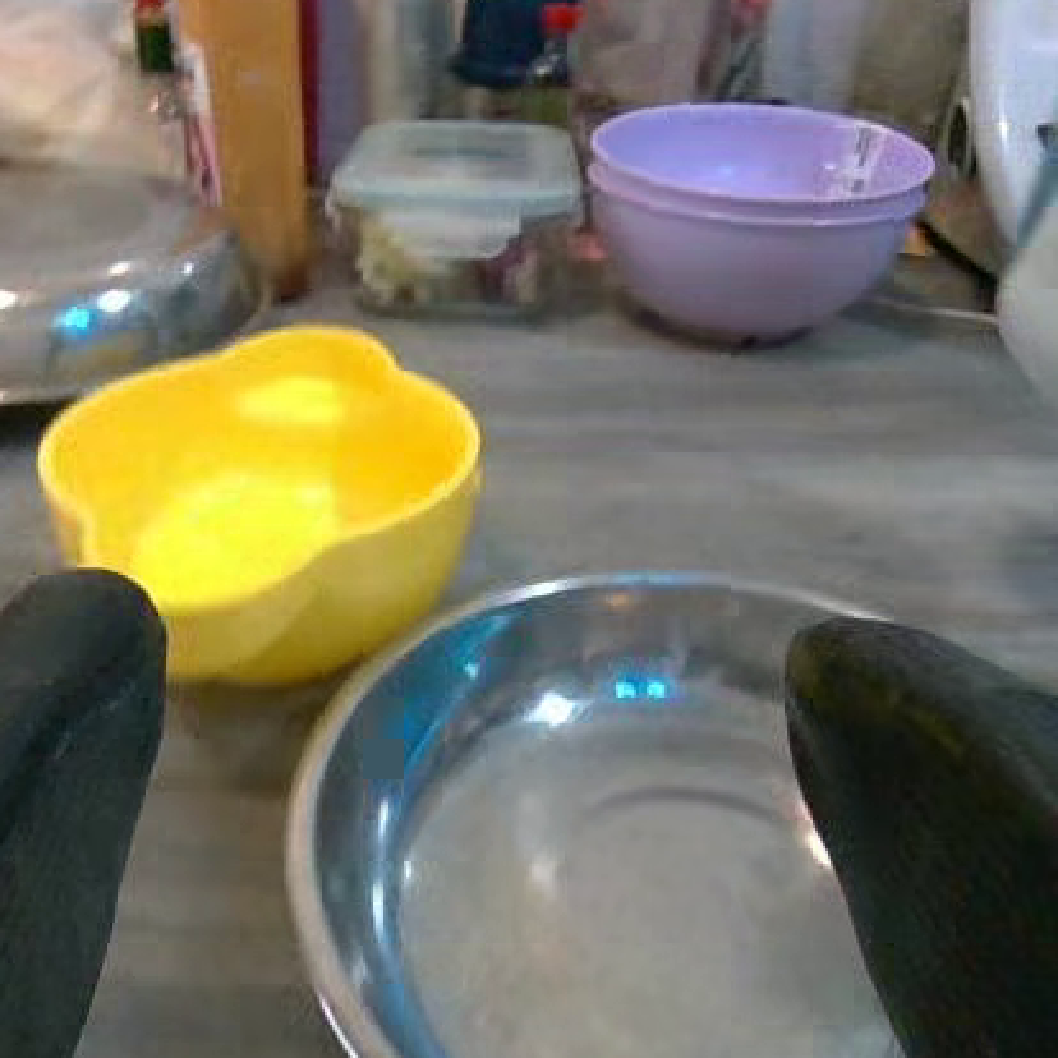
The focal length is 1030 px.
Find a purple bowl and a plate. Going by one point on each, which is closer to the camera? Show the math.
Purple bowl: pixel (788, 159), depth ≈ 49.8 cm
Plate: pixel (576, 934), depth ≈ 20.6 cm
Depths: 20.6 < 49.8
Closer: plate
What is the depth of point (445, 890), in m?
0.209
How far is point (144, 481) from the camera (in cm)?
28.8
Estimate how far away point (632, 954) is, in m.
0.202
